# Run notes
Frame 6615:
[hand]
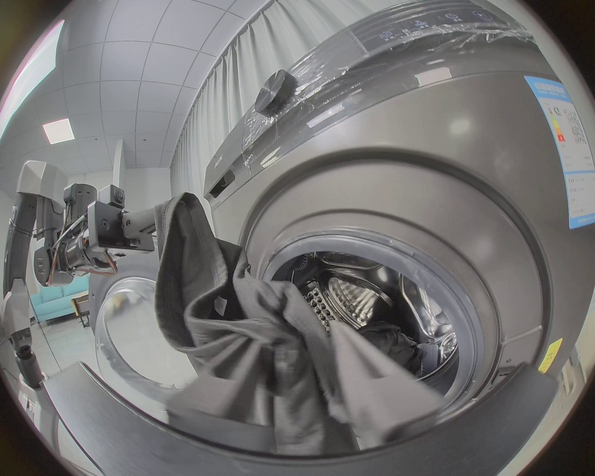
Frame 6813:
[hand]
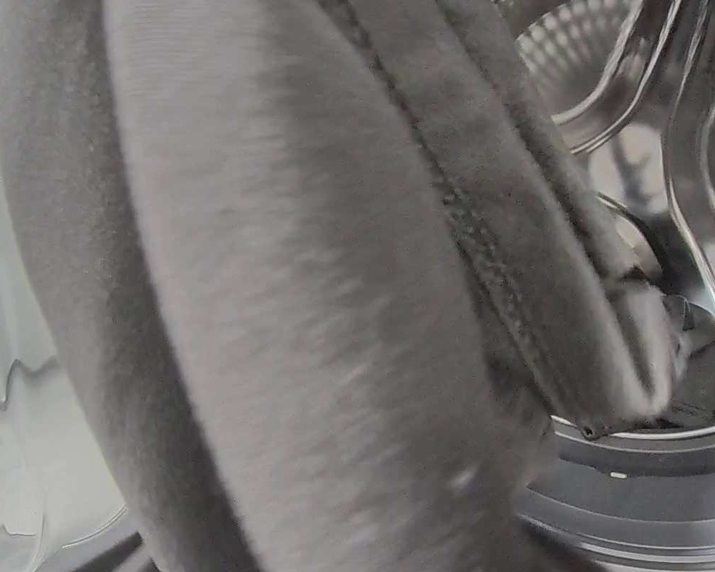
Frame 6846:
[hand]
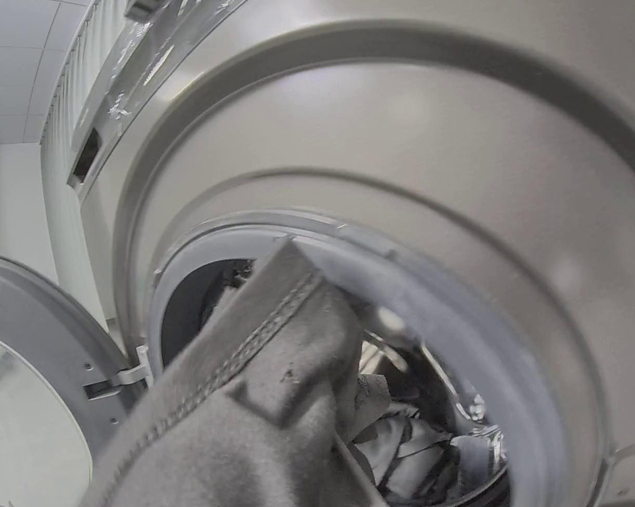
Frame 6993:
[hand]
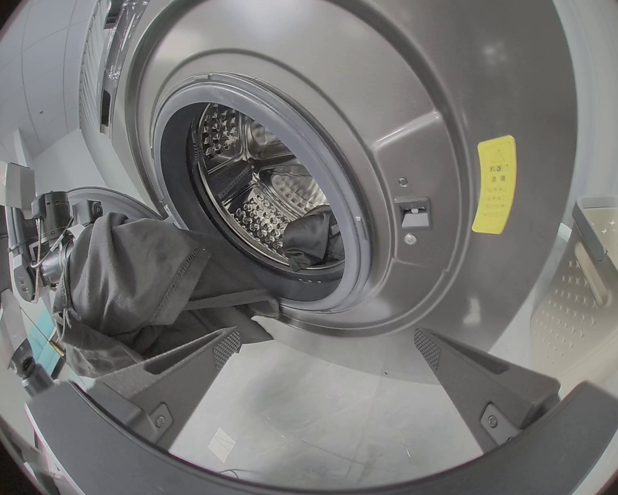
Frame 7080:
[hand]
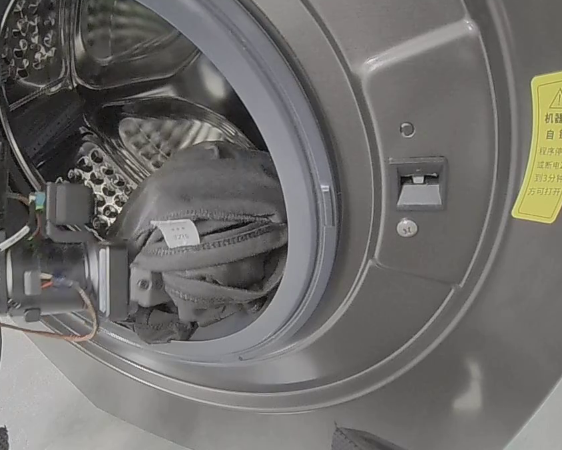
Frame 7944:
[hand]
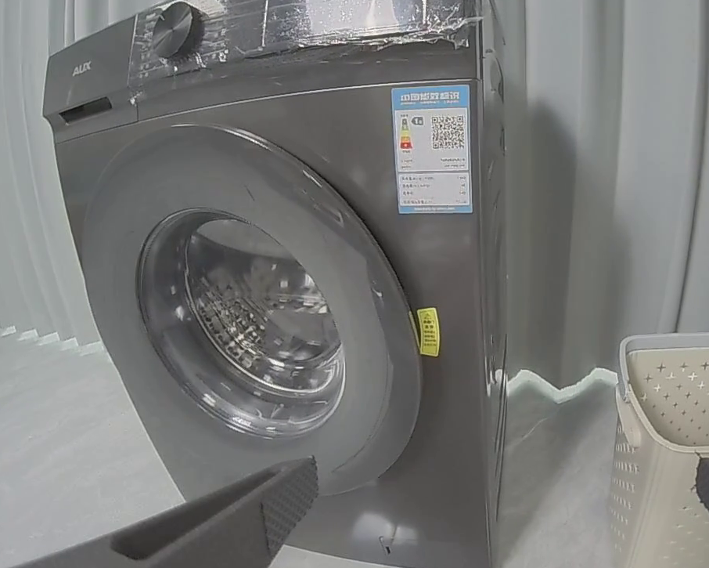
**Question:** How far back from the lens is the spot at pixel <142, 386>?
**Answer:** 25.4 inches.

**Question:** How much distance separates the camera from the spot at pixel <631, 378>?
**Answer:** 20.8 inches.

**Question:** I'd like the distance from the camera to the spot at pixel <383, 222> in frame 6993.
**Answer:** 4.8 inches.

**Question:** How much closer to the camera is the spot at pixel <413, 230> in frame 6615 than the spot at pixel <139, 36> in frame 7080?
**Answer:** 11.7 inches.

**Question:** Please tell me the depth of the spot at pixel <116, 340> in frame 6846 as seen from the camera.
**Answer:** 9.9 inches.

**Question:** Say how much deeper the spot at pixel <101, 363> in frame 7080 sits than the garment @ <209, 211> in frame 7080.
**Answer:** 5.7 inches.

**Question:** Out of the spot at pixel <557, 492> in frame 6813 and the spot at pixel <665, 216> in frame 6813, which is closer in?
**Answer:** The spot at pixel <557, 492> in frame 6813.

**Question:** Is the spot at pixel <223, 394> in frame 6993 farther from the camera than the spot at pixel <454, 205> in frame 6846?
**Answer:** Yes.

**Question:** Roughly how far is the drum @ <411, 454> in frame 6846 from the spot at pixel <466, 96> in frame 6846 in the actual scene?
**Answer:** 13.6 inches.

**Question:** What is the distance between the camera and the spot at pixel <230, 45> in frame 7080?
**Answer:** 4.7 inches.

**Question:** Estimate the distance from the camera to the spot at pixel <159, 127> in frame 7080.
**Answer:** 19.1 inches.

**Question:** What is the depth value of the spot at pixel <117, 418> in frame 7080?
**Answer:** 21.3 inches.

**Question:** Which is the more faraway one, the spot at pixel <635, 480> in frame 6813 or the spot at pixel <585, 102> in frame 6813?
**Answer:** The spot at pixel <585, 102> in frame 6813.

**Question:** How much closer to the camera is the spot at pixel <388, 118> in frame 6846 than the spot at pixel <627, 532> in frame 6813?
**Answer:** 2.1 inches.

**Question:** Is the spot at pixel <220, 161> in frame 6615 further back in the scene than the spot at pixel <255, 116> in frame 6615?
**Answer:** Yes.

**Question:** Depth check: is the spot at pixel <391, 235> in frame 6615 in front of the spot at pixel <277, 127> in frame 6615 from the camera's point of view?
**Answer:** Yes.

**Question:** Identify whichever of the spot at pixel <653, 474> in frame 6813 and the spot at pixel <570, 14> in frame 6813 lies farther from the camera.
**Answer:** The spot at pixel <570, 14> in frame 6813.

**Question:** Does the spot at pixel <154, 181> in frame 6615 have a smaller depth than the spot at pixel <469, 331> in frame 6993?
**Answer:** No.

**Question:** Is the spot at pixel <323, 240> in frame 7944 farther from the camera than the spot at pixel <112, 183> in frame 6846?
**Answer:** Yes.

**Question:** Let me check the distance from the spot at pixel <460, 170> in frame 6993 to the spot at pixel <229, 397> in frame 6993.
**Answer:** 30.2 inches.

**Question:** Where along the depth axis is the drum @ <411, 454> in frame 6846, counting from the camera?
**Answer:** 10.3 inches.

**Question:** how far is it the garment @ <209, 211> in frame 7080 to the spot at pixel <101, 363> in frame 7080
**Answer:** 11.2 inches.

